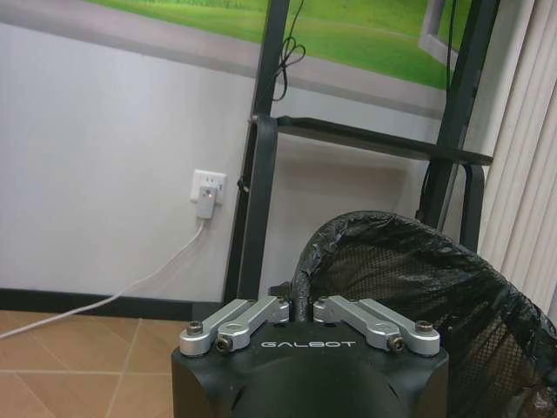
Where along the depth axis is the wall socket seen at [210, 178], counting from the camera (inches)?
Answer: 35.4 inches.
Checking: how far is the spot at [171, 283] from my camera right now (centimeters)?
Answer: 94.4 centimeters.
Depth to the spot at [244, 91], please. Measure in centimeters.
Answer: 87.9 centimeters.
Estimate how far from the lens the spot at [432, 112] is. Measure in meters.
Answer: 1.001 meters.
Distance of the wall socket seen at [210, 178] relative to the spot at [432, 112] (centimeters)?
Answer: 67.6 centimeters.
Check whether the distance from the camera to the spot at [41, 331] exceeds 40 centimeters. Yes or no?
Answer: Yes.
